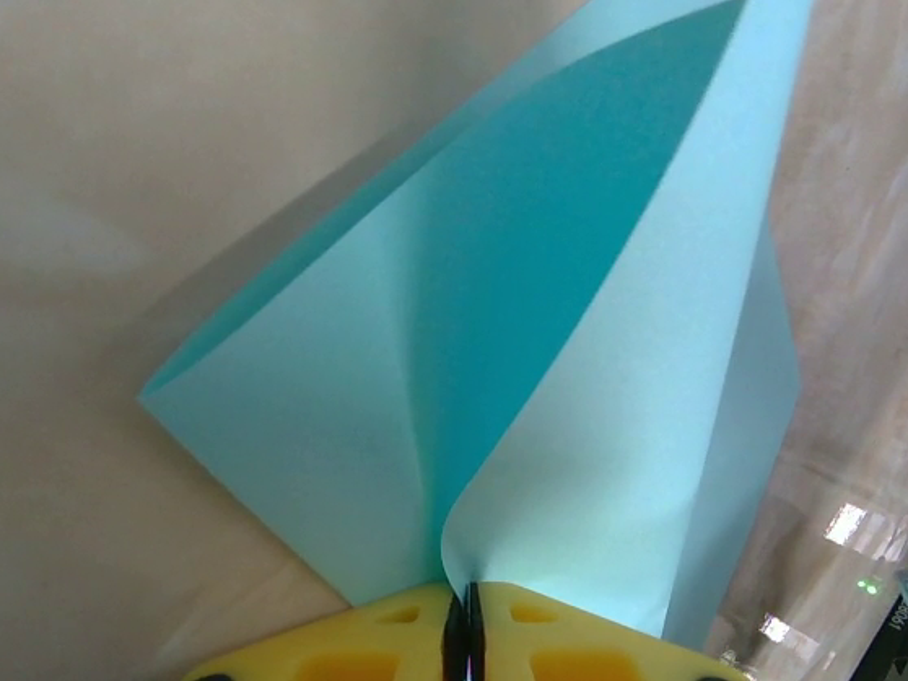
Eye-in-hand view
In the wrist-mounted camera's picture, how far above or below the tool's aim does the paper at x=503, y=364 appear, in inches? -> 1.5 inches up
How far to the side of the end effector does the paper at x=503, y=364 lie, in inches? -> 0.2 inches to the right
